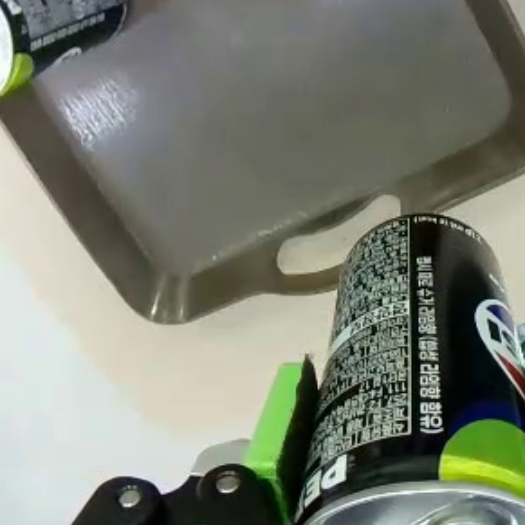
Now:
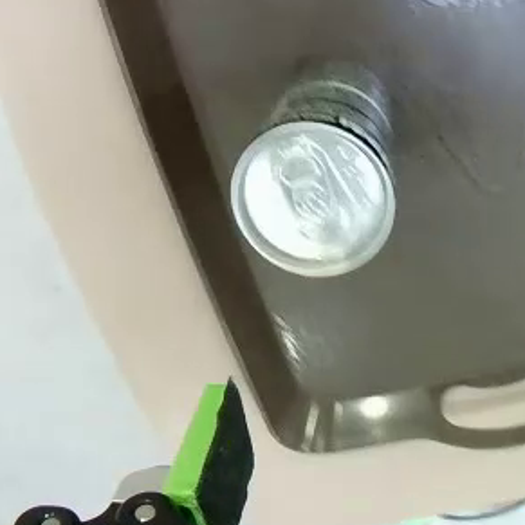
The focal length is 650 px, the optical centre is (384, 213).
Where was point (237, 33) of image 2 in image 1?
out of view
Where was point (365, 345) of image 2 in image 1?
[190, 209]
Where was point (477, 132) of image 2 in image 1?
out of view
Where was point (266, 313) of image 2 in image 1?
[101, 196]
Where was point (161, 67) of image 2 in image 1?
out of view
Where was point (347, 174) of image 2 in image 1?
out of view
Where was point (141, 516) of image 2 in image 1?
on the gripper
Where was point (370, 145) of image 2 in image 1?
out of view
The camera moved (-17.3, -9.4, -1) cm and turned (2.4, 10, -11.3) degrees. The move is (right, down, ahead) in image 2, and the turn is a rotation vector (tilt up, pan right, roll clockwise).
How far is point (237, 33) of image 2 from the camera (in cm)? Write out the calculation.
Same point in image 1: out of view, so can't triangulate
Estimated depth ≈ 29.9 cm
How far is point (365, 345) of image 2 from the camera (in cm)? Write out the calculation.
Same point in image 1: (190, 209)
Lens distortion: too large to triangulate
Estimated depth ≈ 37.5 cm
